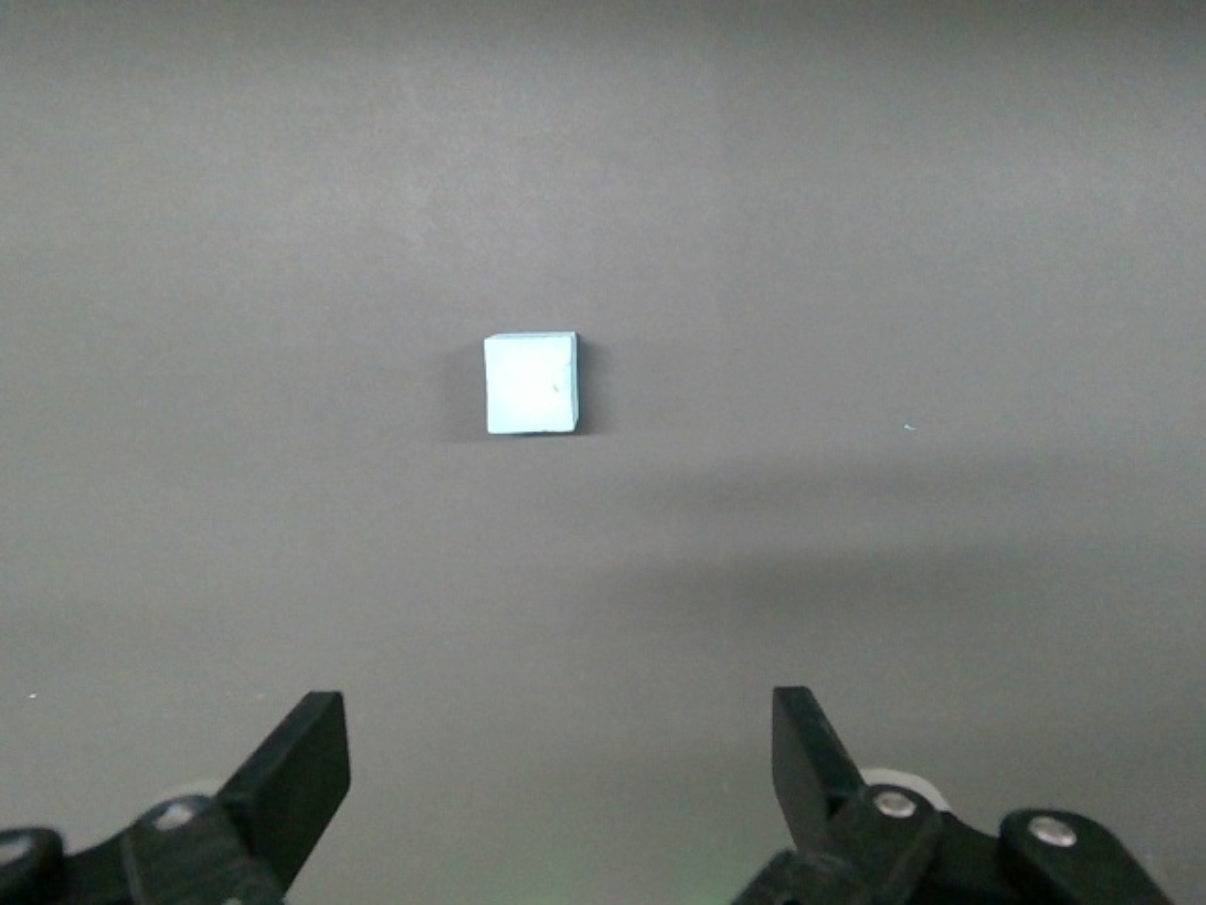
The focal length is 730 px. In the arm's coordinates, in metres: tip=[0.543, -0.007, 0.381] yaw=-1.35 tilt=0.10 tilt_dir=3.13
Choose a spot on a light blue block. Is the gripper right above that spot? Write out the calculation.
Light blue block: pixel (530, 366)
Going straight down, the gripper lands at: (606, 451)
Error right in the image ≈ -0.050 m
Error up in the image ≈ 0.065 m
Image right, in the arm's axes = (cos(yaw), sin(yaw)) = (cos(-1.35), sin(-1.35)) = (0.219, -0.976)
Image up, in the arm's axes = (-sin(yaw), cos(yaw)) = (0.976, 0.219)
Move = error right × image right + error up × image up = -0.050 × (0.219, -0.976) + 0.065 × (0.976, 0.219) = (0.052, 0.063) m
New position = tip + move = (0.543, -0.007) + (0.052, 0.063) = (0.595, 0.056) m
Distance to move = √(0.052² + 0.063²) = 0.082 m
Lined up (within 0.02 m)? 0.082 ≥ 0.02, so no
